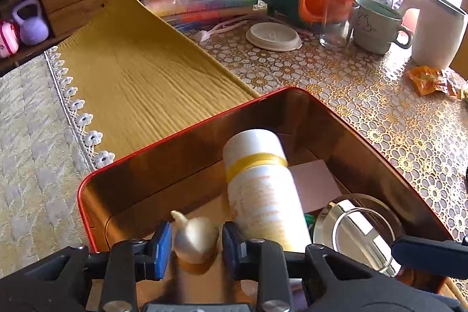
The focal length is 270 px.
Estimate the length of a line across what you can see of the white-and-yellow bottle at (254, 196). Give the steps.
Real span: about 4.1 cm
Edges: (229, 205), (295, 184)
Apparent span = sqrt((295 - 229)^2 + (205 - 184)^2) = 69 px
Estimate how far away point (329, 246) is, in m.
0.148
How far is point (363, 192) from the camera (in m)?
0.181
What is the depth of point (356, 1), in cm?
31.7
